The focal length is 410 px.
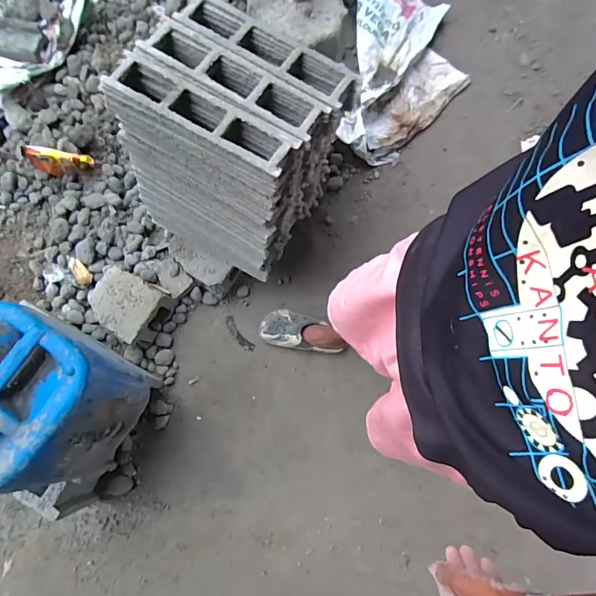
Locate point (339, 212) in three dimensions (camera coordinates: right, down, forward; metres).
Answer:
(0.139, -0.290, 1.388)

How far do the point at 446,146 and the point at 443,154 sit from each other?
3.5 cm

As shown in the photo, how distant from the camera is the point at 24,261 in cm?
144.2

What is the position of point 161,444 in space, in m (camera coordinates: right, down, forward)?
(-0.407, 0.436, 1.229)

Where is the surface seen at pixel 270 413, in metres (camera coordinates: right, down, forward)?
(-0.085, 0.359, 1.280)

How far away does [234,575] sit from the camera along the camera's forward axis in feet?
3.87

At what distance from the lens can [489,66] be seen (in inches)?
61.54

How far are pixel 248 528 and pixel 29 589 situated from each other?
637 millimetres

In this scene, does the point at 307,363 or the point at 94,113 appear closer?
the point at 307,363

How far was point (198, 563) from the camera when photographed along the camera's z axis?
117.5 centimetres

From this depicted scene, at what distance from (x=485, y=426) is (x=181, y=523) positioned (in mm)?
1129

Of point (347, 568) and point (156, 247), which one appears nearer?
point (347, 568)

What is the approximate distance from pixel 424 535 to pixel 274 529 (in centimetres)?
43.6

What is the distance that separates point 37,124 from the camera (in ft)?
4.74

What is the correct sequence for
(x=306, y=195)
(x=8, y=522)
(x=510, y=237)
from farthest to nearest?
(x=8, y=522) → (x=306, y=195) → (x=510, y=237)

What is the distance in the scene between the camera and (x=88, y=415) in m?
0.77

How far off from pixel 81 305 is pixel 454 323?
4.296ft

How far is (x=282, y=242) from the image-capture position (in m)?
1.14

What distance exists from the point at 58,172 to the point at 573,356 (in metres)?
1.58

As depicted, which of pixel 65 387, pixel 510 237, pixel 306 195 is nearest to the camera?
pixel 510 237

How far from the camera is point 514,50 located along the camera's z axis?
5.232 feet

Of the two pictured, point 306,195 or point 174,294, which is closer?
point 306,195

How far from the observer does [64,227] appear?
4.414 ft
